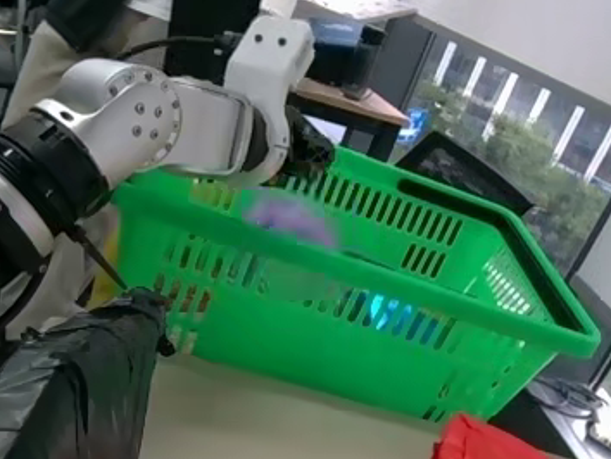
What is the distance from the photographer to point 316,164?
53.4 centimetres

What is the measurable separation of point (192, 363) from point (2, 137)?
24.5 centimetres

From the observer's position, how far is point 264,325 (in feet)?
1.734

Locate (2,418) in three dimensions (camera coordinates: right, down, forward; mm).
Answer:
(-29, 18, 63)

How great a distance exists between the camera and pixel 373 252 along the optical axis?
2.566ft

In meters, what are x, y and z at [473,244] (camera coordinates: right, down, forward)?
(0.192, 0.018, 0.770)

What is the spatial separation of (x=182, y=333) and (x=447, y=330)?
0.689 ft

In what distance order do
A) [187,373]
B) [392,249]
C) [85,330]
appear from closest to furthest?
[85,330] < [187,373] < [392,249]

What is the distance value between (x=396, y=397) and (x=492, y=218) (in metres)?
0.296

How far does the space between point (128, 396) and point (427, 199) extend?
0.708 m

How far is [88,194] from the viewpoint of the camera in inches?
13.76

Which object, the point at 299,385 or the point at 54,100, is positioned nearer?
the point at 54,100

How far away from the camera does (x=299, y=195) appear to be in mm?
768

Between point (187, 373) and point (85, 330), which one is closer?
point (85, 330)

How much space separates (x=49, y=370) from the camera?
6.9 centimetres

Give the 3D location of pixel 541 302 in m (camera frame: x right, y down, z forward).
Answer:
(0.215, 0.068, 0.613)

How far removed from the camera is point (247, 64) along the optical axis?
0.469m

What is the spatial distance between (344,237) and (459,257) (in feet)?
0.442

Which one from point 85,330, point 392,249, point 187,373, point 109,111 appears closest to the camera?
point 85,330

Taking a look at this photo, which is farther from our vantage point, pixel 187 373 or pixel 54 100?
pixel 187 373

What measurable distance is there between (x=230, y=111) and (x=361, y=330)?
205 millimetres

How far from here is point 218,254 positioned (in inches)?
19.77

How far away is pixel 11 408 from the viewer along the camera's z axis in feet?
0.212
